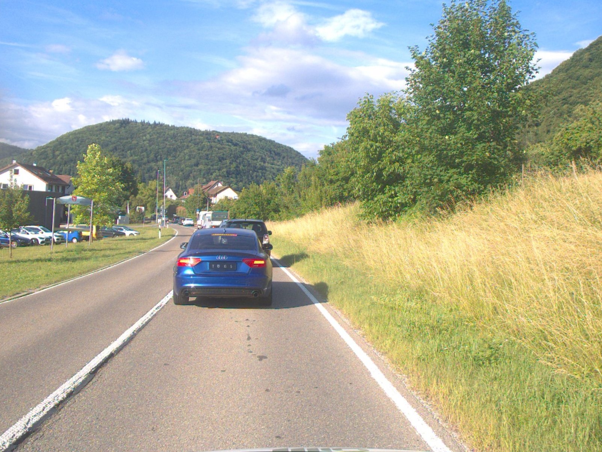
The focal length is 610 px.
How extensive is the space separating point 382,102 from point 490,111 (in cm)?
942

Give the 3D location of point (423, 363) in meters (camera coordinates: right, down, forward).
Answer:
(1.31, 1.40, 6.53)

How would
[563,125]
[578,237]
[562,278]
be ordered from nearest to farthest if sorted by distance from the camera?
[562,278]
[578,237]
[563,125]

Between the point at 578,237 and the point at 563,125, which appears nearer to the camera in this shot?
the point at 578,237

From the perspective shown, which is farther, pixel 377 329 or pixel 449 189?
pixel 449 189

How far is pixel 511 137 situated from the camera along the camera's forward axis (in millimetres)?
21925

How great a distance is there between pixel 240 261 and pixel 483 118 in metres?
13.4

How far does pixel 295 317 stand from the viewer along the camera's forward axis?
32.8ft

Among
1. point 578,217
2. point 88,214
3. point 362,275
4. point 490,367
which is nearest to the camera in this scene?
point 490,367

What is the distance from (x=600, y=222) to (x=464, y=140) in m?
9.74

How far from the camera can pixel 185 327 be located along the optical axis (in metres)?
8.98

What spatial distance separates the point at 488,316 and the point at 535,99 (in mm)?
13775

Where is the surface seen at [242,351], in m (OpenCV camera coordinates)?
(-0.71, 1.44, 7.34)

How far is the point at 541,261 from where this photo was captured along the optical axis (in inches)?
365

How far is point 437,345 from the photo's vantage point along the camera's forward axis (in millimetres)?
7017

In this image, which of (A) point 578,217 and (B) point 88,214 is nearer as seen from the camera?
(A) point 578,217

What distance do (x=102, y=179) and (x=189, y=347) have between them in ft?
156

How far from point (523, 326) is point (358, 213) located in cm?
2865

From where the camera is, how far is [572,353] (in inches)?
260

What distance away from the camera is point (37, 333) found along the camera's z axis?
8147mm

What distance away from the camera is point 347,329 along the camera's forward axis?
9.08 meters

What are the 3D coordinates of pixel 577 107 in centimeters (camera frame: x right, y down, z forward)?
(1970, -804, 4366)

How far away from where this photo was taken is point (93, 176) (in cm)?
5041
